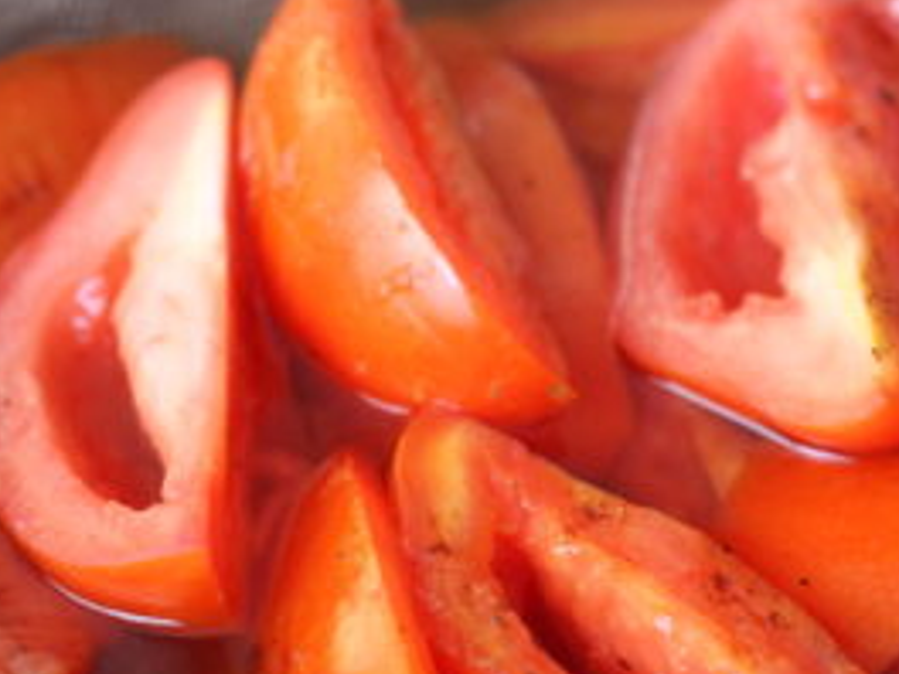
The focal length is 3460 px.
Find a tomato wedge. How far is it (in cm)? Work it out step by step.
Pixel: (127, 372)
Edge pixels: (107, 611), (161, 79)
Size in pixels = √((161 − 107)² + (611 − 79)²) = 535 px
Actual size ≈ 5.9 cm
Distance from the camera = focal length × actual size / size in pixels = 3460 × 5.9 / 535 = 38.2 cm
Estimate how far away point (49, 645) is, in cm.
36.4
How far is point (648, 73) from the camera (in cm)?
43.0
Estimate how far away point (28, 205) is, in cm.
40.7
